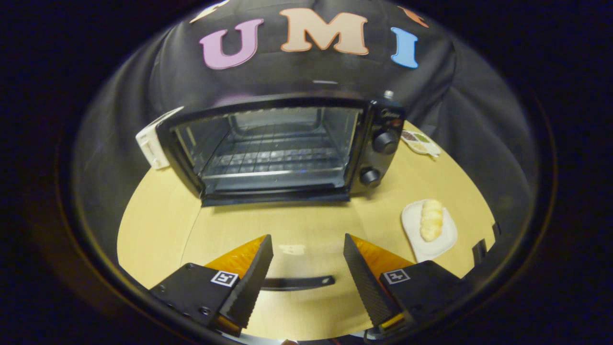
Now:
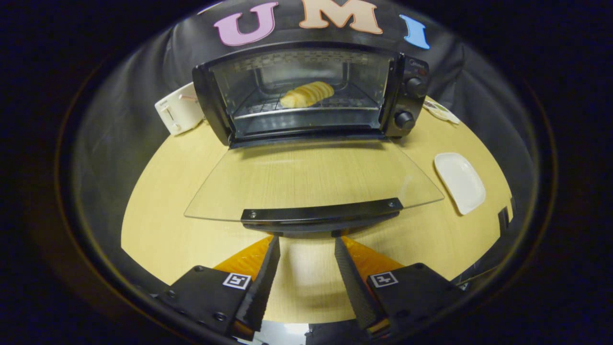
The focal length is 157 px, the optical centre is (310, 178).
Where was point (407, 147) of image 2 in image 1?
[374, 200]
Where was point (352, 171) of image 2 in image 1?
[312, 233]
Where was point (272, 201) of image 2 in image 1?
hidden
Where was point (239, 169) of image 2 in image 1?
[211, 225]
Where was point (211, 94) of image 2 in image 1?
[178, 156]
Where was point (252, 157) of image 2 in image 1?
[223, 213]
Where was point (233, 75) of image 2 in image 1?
[201, 128]
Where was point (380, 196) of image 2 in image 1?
[336, 257]
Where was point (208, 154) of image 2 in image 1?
[184, 202]
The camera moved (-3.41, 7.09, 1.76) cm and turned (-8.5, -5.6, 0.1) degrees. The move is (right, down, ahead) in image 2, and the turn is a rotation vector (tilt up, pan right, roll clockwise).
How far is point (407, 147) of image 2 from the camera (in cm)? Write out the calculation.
In image 1: (374, 200)
Lens distortion: too large to triangulate
Estimated depth ~ 24.4 cm
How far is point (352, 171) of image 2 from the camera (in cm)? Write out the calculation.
In image 1: (312, 233)
Lens distortion: too large to triangulate
Estimated depth ~ 21.3 cm
